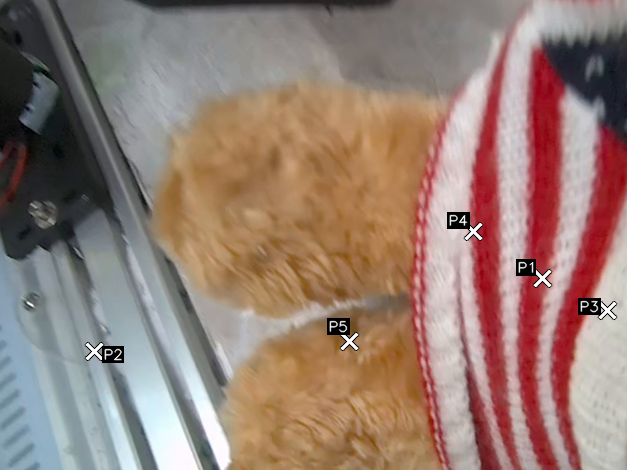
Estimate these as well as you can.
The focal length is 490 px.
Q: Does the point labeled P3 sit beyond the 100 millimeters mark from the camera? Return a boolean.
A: False
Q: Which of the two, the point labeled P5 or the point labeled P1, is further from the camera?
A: point labeled P5
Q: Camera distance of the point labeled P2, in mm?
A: 299
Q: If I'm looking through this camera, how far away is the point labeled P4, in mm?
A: 97
